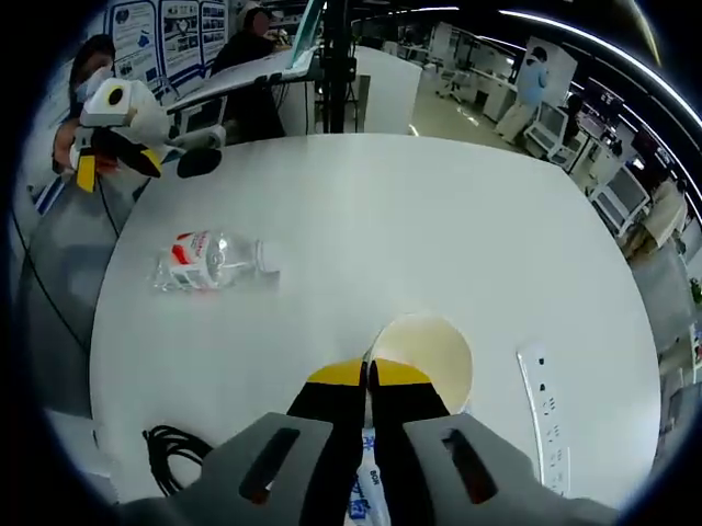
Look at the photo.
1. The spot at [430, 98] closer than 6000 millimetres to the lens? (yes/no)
yes
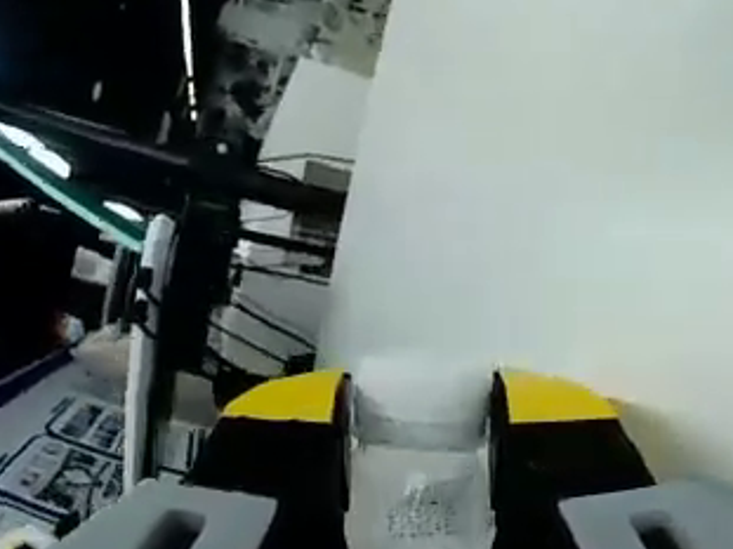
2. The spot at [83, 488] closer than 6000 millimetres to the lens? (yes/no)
yes
